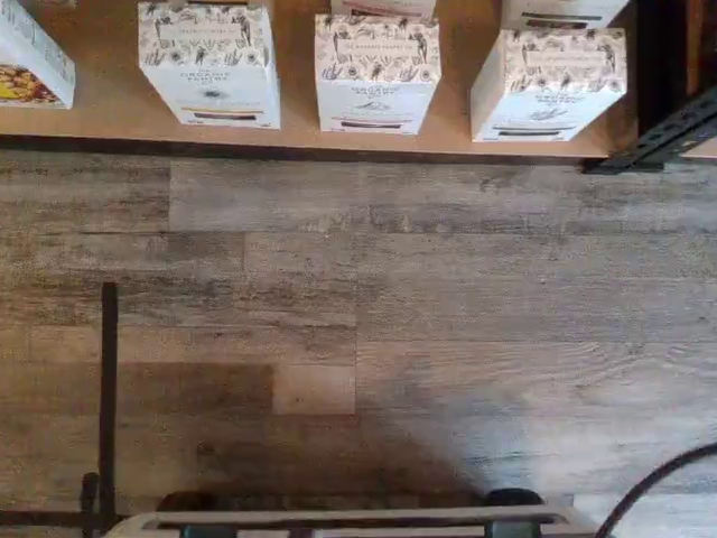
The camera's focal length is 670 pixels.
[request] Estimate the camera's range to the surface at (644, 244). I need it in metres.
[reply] 0.914
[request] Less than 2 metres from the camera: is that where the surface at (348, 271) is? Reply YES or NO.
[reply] YES
